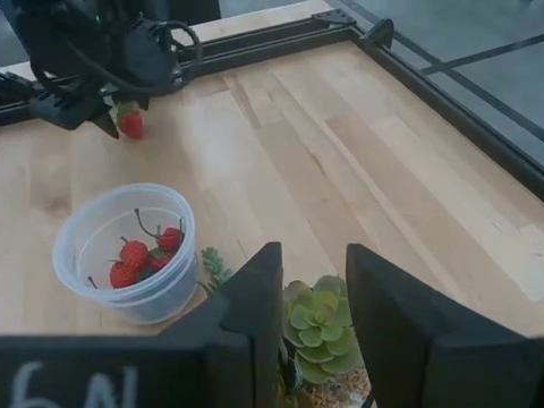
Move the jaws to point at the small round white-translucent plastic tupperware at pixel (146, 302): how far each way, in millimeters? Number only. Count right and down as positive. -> -111, +105
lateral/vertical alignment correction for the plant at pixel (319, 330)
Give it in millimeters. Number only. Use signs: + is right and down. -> +12, +102
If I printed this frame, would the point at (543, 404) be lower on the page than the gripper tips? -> yes
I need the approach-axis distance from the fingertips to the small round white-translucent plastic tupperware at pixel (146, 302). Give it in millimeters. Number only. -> 129
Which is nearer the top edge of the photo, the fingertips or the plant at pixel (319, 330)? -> the fingertips
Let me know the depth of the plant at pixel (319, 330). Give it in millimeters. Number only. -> 234
